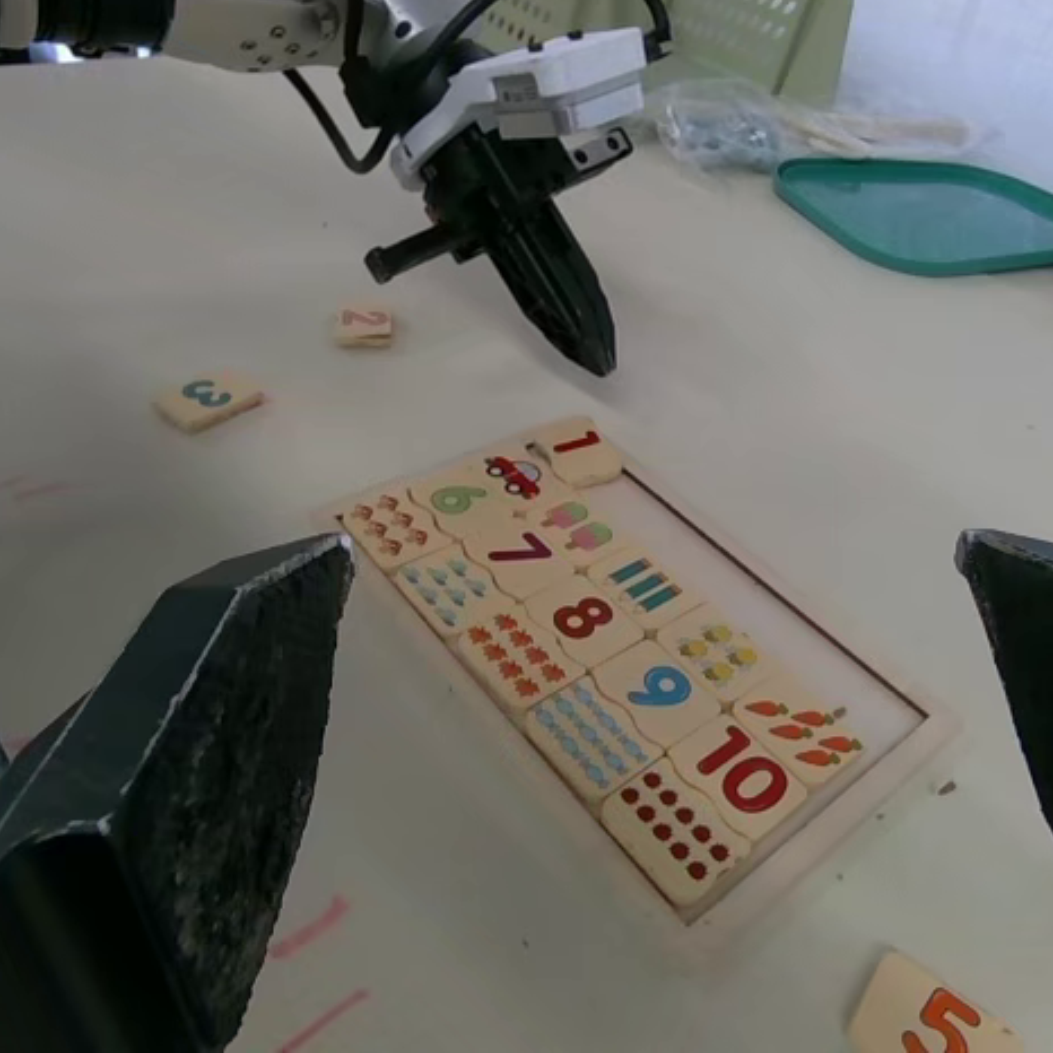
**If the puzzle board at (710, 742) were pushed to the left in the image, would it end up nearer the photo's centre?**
Yes

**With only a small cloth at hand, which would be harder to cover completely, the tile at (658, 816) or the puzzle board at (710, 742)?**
The puzzle board

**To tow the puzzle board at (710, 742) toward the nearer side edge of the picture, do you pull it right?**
Yes

